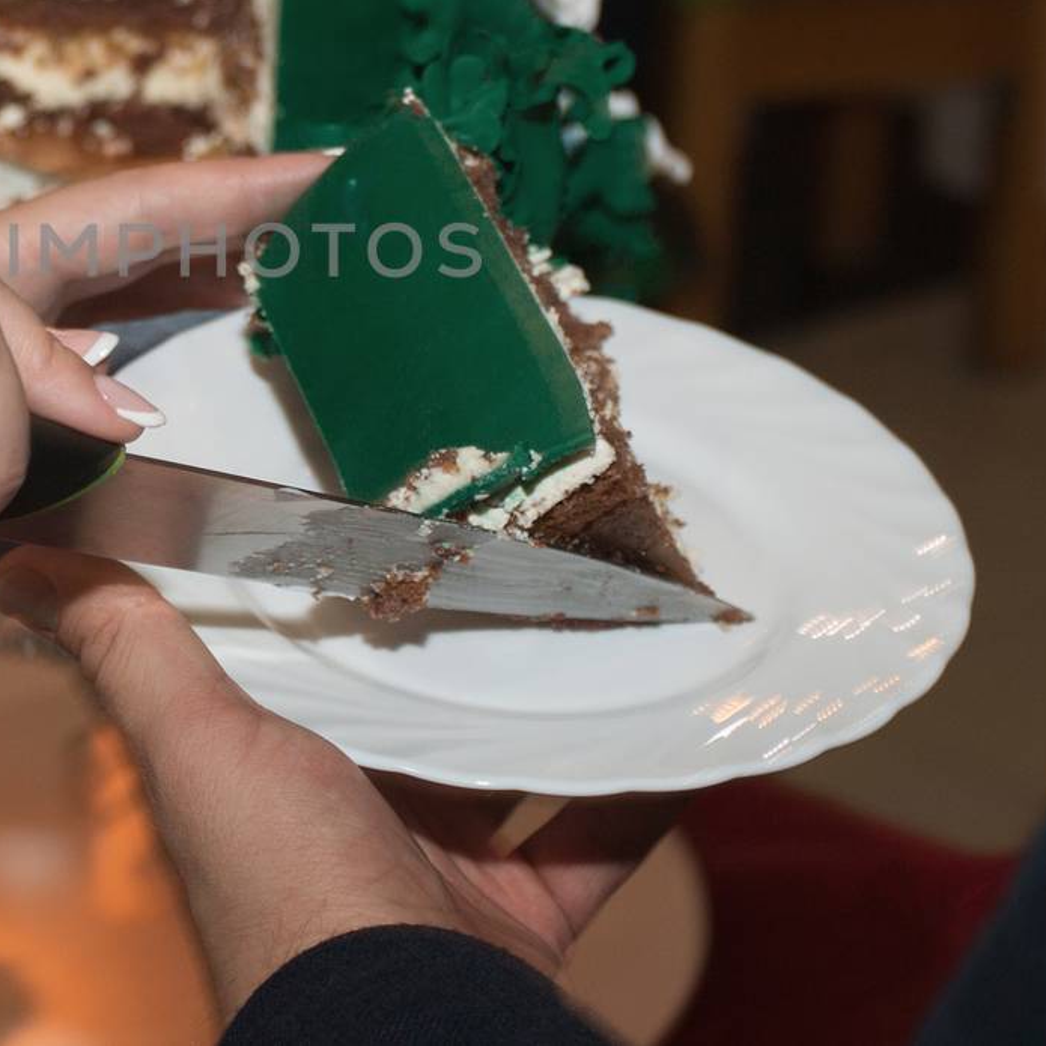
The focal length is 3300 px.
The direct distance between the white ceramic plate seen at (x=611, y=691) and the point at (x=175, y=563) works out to 0.114 m.
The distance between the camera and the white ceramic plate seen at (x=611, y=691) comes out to 0.828 m.
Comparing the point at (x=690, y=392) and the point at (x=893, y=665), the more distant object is the point at (x=690, y=392).
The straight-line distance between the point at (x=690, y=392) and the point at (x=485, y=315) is 0.071 m.
